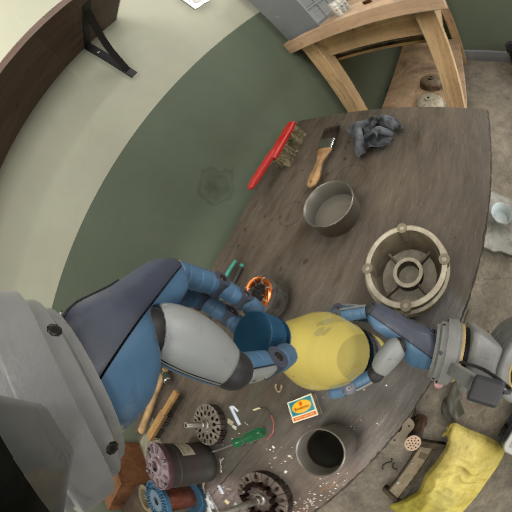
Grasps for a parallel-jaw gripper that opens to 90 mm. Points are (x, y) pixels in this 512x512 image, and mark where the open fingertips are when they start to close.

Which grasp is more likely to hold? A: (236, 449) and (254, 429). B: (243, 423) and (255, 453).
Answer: B

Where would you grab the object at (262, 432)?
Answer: [[246, 428], [255, 447]]

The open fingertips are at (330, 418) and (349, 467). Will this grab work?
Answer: Yes

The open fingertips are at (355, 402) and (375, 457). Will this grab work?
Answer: No

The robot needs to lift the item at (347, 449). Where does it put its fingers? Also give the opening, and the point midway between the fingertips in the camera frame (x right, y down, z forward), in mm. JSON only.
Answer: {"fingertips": [[320, 421], [349, 464]], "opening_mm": 90, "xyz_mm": [120, 284, 255]}

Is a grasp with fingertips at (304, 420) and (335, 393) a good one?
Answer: No

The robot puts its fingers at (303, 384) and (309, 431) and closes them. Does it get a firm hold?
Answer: No

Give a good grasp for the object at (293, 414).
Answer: [[288, 421], [325, 393]]

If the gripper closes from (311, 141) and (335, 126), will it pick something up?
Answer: No

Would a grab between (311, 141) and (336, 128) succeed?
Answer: No

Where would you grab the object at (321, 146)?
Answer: [[314, 157], [334, 153]]

